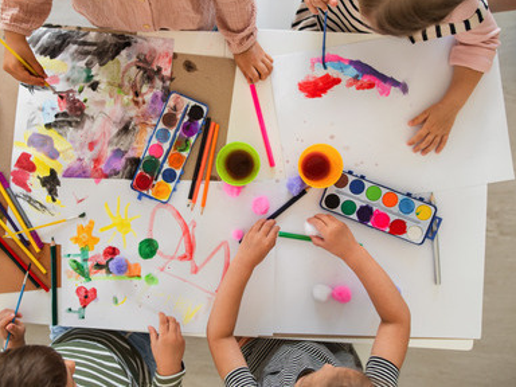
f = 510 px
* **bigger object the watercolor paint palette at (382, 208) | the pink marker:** The watercolor paint palette
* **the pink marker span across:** 1 cm
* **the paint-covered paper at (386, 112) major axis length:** 45 cm
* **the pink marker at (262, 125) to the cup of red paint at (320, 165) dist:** 13 cm
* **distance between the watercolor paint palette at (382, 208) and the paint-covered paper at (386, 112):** 18 cm
